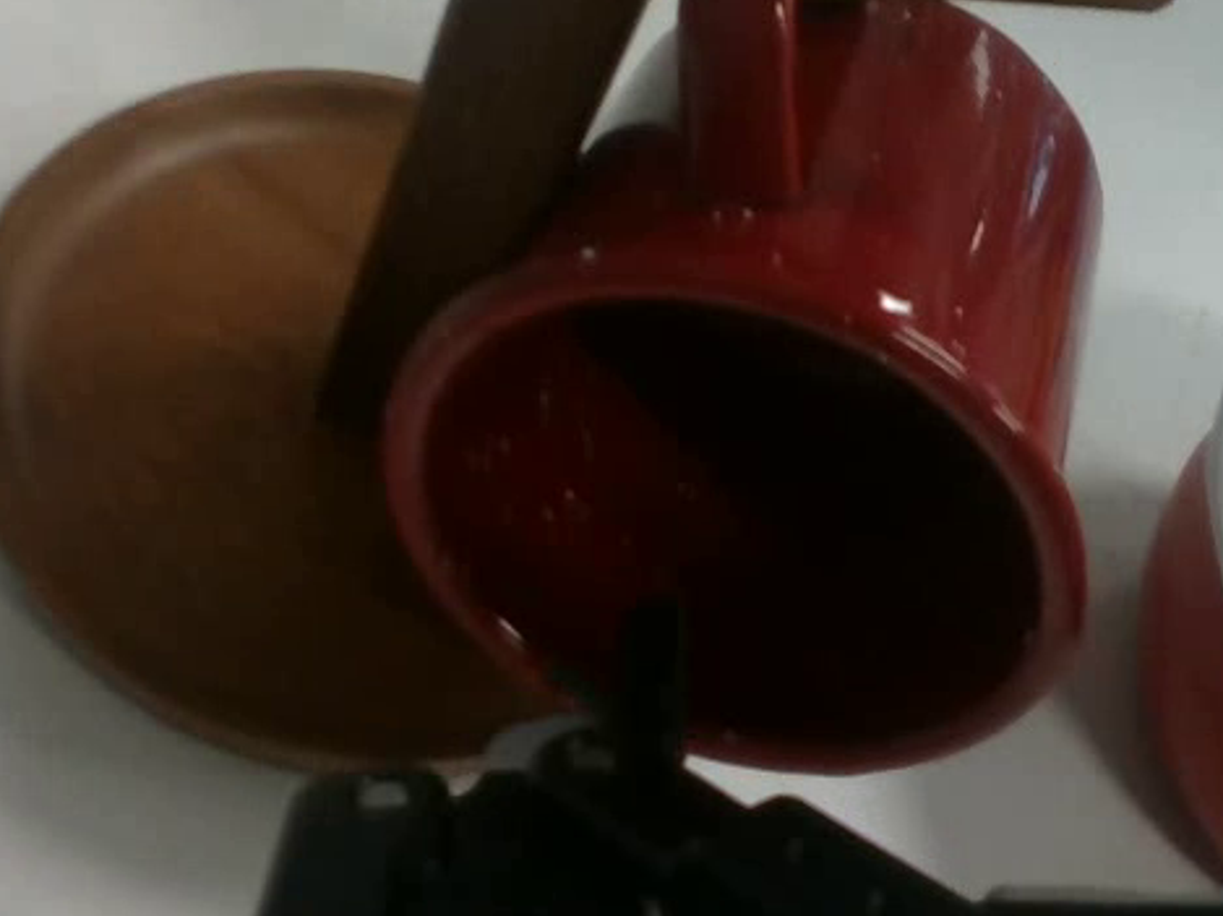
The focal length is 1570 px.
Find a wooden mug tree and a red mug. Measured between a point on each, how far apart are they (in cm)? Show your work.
Wooden mug tree: pixel (149, 345), depth ≈ 29.2 cm
Red mug: pixel (765, 390), depth ≈ 28.9 cm
Difference in the image plane ≈ 11.4 cm
Depth difference = 29.2 - 28.9 = 0.3 cm
Total distance = √(difference in the image plane² + depth difference²) = √(11.4² + 0.3²) = 11.4 cm
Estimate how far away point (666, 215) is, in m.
0.205
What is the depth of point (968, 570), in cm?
24.5
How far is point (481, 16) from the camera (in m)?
0.213
